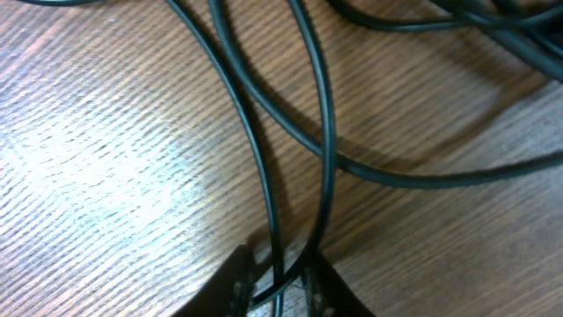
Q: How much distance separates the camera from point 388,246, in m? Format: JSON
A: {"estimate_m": 0.099}
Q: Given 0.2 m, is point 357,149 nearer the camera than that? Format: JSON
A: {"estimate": true}
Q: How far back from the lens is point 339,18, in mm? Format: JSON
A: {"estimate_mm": 85}
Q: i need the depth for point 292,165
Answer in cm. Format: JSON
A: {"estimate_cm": 9.3}
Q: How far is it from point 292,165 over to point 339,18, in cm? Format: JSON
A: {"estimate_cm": 4.7}
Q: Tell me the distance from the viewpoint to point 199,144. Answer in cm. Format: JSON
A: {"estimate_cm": 9.1}
